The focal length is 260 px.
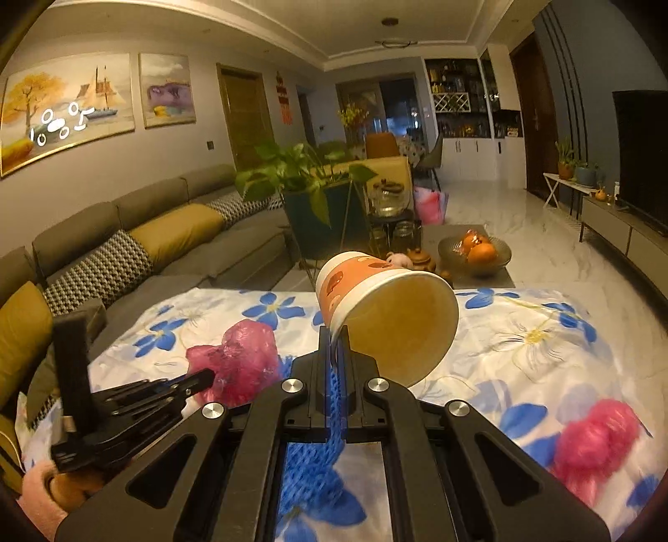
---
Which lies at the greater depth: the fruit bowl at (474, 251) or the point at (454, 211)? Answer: the point at (454, 211)
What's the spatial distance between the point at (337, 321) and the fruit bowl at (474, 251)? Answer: 0.63 meters
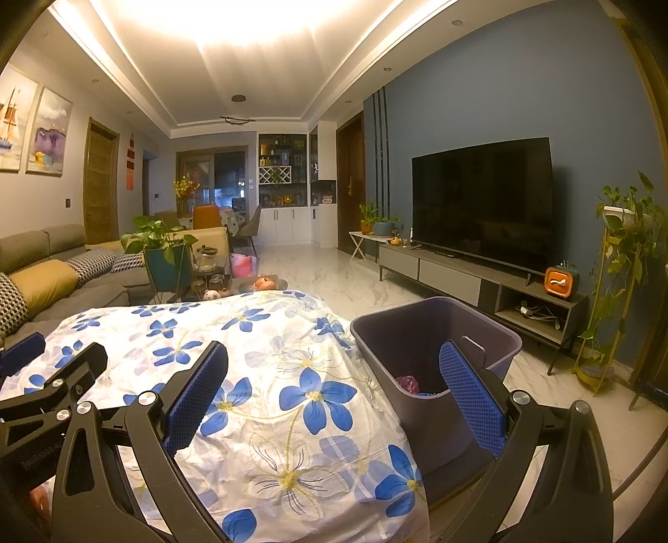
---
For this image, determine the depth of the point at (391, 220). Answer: 2.96 meters
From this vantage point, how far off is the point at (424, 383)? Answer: 0.52 meters
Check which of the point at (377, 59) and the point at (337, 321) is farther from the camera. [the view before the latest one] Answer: the point at (377, 59)
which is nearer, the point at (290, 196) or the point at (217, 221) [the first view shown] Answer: the point at (290, 196)
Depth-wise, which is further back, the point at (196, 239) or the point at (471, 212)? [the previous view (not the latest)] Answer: the point at (471, 212)
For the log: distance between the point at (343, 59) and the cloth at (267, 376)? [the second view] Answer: 3.44 meters
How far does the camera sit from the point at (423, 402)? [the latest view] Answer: 0.24 meters
